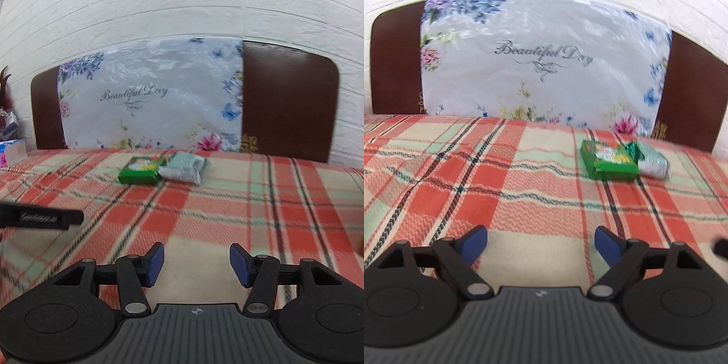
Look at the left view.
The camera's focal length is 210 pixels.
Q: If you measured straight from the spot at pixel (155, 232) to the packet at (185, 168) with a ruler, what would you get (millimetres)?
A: 105 mm
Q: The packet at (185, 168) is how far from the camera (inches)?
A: 10.8 in
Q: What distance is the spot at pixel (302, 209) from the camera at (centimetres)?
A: 22.1 cm
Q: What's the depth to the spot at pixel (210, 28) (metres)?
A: 0.335 m
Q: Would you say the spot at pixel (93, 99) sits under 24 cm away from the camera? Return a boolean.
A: False
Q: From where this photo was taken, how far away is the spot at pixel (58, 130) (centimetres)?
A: 50.8 cm
